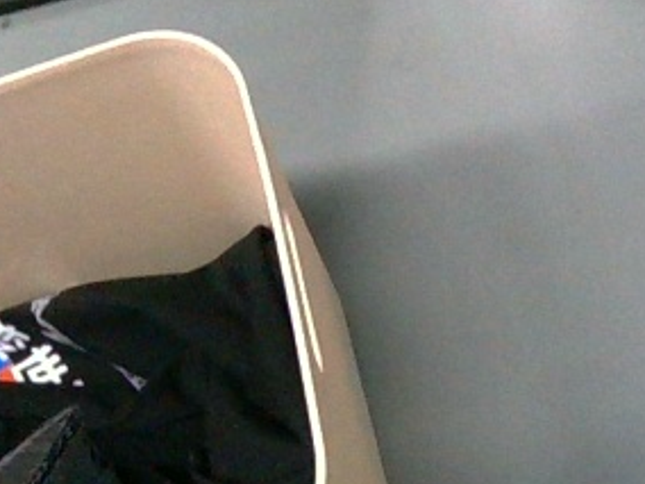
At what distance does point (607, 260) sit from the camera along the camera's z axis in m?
0.52

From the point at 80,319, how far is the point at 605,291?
0.30m

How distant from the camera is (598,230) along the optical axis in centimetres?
53.0

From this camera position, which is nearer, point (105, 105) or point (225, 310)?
point (105, 105)

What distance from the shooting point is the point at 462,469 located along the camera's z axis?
1.596 ft

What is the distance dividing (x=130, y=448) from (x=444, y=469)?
168mm

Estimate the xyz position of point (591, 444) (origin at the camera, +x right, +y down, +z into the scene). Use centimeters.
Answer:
(14.5, 10.8, 48.1)

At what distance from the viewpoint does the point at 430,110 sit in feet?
1.97

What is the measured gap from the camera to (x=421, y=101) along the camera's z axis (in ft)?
1.99

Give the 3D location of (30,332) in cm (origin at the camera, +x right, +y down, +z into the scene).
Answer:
(-16.8, 5.2, 53.4)

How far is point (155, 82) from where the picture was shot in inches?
14.63

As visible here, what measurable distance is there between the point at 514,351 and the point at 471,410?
0.04 metres

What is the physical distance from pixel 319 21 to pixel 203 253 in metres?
0.23

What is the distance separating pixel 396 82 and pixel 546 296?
190mm

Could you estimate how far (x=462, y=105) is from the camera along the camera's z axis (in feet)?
1.95

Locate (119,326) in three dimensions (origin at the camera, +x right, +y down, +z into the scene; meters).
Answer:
(-0.112, 0.046, 0.511)

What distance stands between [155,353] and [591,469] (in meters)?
0.24

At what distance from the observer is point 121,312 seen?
50.9 centimetres

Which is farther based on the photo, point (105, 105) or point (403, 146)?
point (403, 146)

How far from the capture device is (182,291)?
514mm
